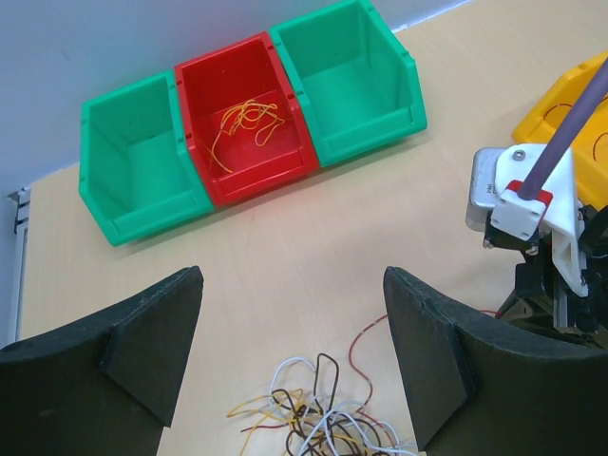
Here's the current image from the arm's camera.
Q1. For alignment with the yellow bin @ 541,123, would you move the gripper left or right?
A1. right

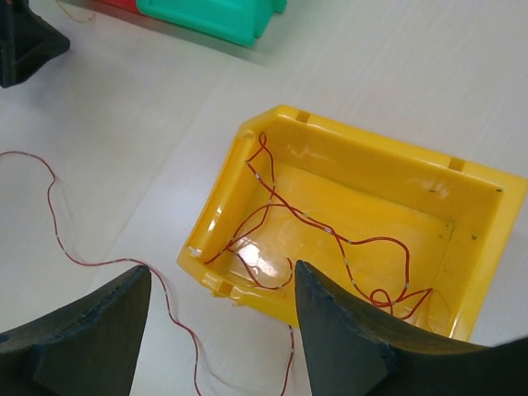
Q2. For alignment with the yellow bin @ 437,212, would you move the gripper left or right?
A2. right

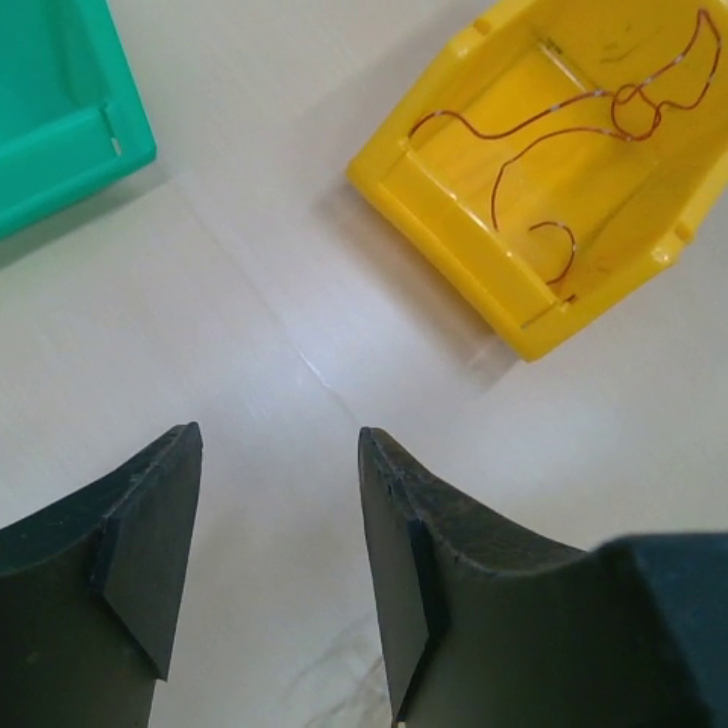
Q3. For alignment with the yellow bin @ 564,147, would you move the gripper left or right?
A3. right

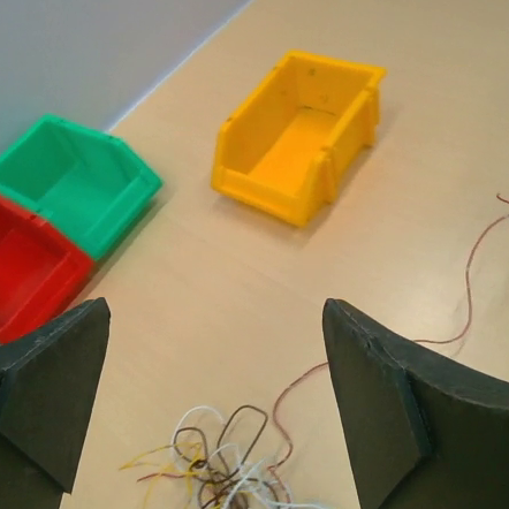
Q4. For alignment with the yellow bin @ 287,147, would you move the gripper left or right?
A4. right

